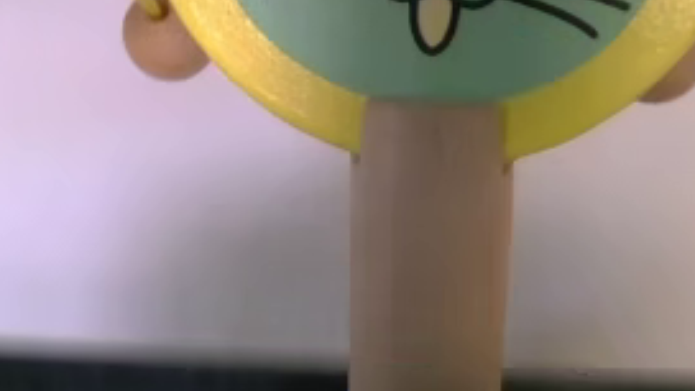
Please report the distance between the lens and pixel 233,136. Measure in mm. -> Its depth is about 131mm.
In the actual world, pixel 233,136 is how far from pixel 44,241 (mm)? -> ~32mm
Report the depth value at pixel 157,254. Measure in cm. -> 12.8cm, roughly.
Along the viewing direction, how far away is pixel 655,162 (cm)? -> Around 13.0cm.
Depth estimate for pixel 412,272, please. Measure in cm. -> It's about 7.4cm away.
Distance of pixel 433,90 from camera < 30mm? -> no
